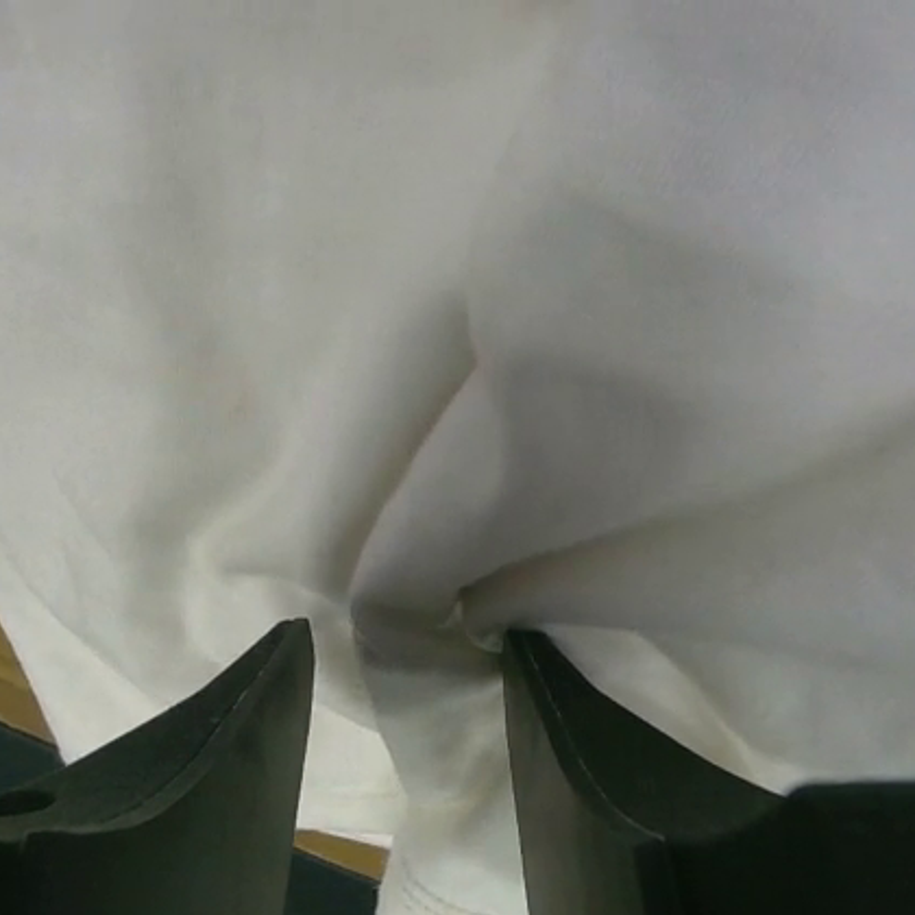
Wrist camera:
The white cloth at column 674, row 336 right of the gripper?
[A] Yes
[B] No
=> [A] Yes
